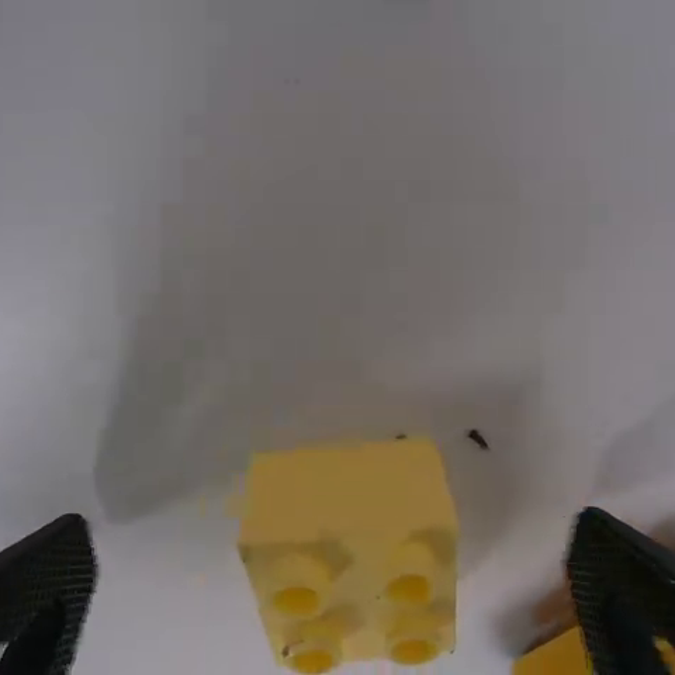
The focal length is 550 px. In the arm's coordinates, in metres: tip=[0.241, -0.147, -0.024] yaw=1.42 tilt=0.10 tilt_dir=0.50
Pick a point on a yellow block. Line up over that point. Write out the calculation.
Yellow block: pixel (349, 513)
Going straight down, the gripper lands at: (332, 541)
Error right in the picture ~ 0.002 m
Error up in the picture ~ 0.019 m
Picture right, in the arm's axes = (cos(yaw), sin(yaw)) = (cos(1.42), sin(1.42)) = (0.150, 0.989)
Picture up, in the arm's axes = (-sin(yaw), cos(yaw)) = (-0.989, 0.150)
Move = error right * picture right + error up * picture up = 0.002 * (0.150, 0.989) + 0.019 * (-0.989, 0.150) = (-0.018, 0.005) m
Target = tip + move = (0.241, -0.147) + (-0.018, 0.005) = (0.223, -0.142) m
Distance to move = sqrt((-0.018)**2 + 0.005**2) = 0.019 m
Lined up before the move (within 0.02 m)? 0.019 < 0.02, so yes
